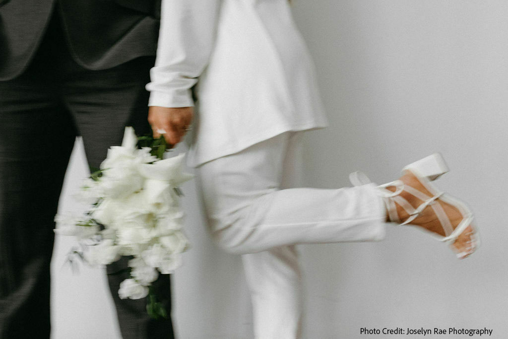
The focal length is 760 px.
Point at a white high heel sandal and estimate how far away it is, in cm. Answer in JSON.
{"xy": [424, 178], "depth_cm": 164.0}
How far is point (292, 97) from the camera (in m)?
1.638
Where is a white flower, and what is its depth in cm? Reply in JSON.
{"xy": [166, 170], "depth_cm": 149.4}
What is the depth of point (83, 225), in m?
1.530
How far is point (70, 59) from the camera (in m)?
1.677
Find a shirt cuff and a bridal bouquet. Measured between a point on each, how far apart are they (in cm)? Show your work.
Shirt cuff: at (171, 99), depth ≈ 160.2 cm
Bridal bouquet: at (132, 214), depth ≈ 147.8 cm
Gap in the image plane ≈ 24.3 cm
Depth gap = 160.2 − 147.8 = 12.4 cm
Straight-line distance = √(gap in the image plane² + depth gap²) = √(24.3² + 12.4²) = 27.3 cm
